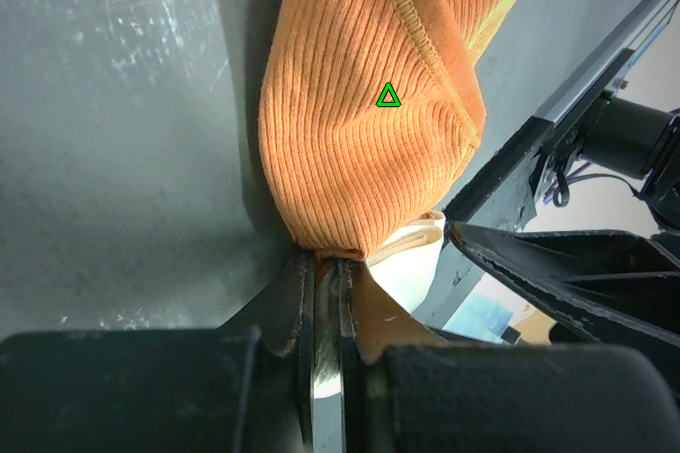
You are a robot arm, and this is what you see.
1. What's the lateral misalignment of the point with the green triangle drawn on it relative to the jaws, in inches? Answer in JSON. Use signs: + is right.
{"right_in": 0.5}
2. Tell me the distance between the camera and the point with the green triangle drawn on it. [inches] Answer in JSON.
{"result_in": 4.1}
